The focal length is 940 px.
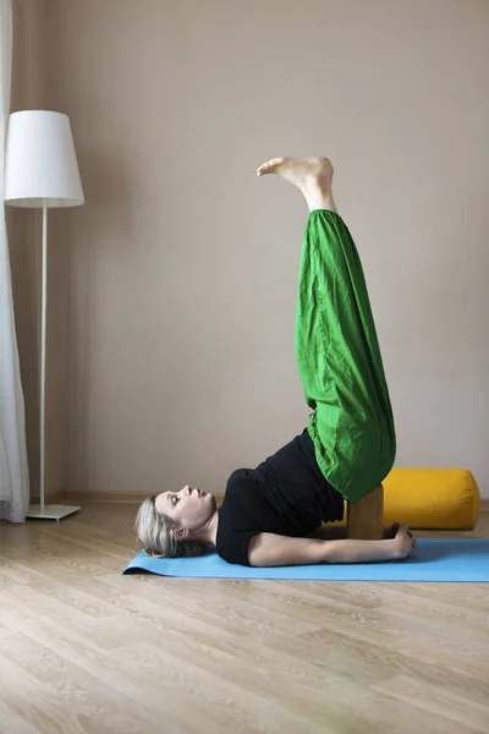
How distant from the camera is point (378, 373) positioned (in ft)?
10.8

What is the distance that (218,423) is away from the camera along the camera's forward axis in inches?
182

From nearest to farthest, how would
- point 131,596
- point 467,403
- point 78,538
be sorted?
1. point 131,596
2. point 78,538
3. point 467,403

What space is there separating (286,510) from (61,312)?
1.99 meters

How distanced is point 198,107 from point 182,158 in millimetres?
261

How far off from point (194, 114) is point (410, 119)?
1.04 meters

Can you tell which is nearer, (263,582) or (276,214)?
(263,582)

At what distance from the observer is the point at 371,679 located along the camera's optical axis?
80.6 inches

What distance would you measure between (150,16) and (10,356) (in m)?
1.86

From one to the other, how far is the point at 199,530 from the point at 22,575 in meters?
0.61

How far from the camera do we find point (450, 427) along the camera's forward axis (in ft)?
14.8

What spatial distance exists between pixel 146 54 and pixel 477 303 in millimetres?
2026

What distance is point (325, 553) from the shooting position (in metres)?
3.14

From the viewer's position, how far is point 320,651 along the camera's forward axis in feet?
7.43

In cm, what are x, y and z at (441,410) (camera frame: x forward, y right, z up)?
(452, 95, -21)

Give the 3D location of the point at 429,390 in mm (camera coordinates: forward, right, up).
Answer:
(4531, 891, -115)

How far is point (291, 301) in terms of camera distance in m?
4.60

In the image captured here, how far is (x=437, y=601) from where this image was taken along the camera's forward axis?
108 inches

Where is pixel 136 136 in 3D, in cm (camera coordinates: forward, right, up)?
(465, -53, 114)

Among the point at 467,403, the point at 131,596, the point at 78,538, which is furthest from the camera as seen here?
the point at 467,403

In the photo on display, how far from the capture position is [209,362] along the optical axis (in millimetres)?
4641

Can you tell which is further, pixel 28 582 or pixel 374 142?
pixel 374 142

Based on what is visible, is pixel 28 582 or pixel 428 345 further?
pixel 428 345
